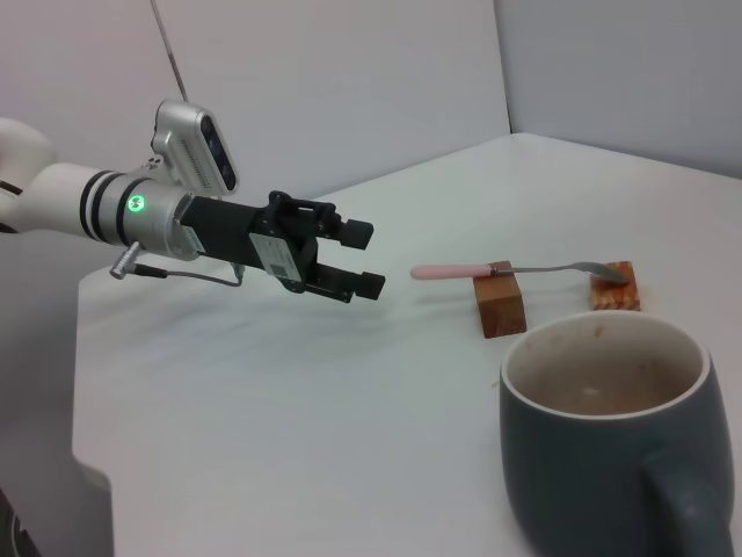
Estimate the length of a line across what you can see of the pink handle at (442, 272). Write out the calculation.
Actual size ≈ 5.8 cm
Endpoints: (410, 272), (490, 272)
Size in the image = 490 − 410 = 80 px
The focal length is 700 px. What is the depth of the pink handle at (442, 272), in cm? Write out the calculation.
Distance from the camera = focal length × actual size / size in the image = 700 × 5.8 / 80 = 50.8 cm
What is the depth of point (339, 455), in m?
0.407
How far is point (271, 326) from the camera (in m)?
0.581
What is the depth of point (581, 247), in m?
0.589
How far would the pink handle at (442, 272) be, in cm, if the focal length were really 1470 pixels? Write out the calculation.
Distance from the camera = focal length × actual size / size in the image = 1470 × 5.8 / 80 = 106.6 cm
